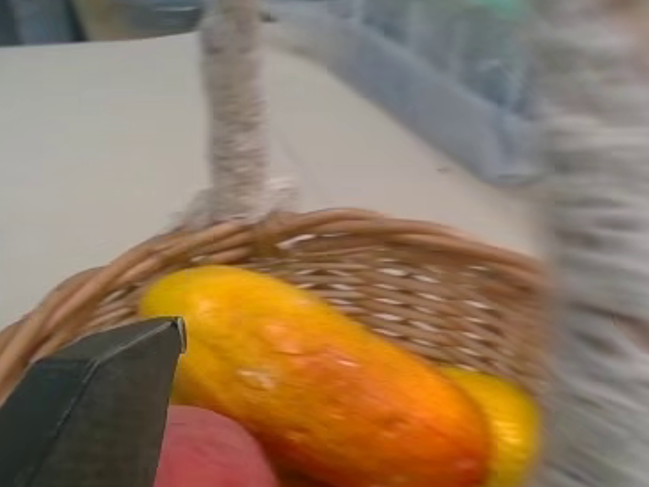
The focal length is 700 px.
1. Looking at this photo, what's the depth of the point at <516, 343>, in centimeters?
Approximately 26 cm.
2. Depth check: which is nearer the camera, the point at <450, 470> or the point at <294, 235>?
It looks like the point at <450, 470> is nearer.
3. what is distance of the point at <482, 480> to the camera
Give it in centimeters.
Looks like 22 cm.
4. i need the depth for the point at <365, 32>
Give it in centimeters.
Maybe 63 cm.
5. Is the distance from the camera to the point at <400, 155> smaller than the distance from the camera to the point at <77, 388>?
no
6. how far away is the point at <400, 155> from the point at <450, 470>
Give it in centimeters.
About 39 cm apart.
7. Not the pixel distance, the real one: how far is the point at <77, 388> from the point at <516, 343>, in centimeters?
Roughly 21 cm in a straight line.
